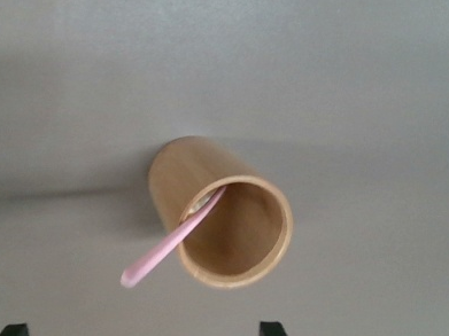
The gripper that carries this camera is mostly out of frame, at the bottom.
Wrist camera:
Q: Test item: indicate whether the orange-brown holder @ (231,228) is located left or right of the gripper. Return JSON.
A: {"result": "right"}
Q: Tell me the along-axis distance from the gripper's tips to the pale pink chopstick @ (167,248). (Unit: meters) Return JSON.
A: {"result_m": 0.078}
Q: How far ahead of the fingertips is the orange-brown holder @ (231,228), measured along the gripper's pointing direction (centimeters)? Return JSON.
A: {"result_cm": 19.7}
